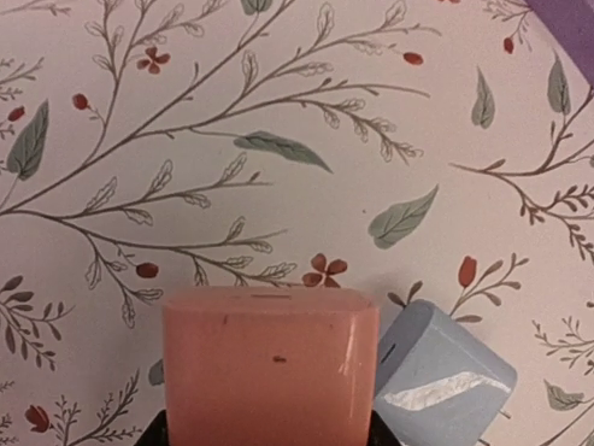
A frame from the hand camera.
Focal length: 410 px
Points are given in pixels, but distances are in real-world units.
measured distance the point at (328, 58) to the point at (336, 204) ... 5.6 centimetres
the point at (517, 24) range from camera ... 15.6 centimetres
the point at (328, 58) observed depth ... 14.8 centimetres
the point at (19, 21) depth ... 14.1 centimetres
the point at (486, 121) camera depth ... 15.0 centimetres
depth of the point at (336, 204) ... 14.4 centimetres
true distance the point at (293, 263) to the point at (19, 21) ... 16.3 centimetres
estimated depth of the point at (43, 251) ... 13.5 centimetres
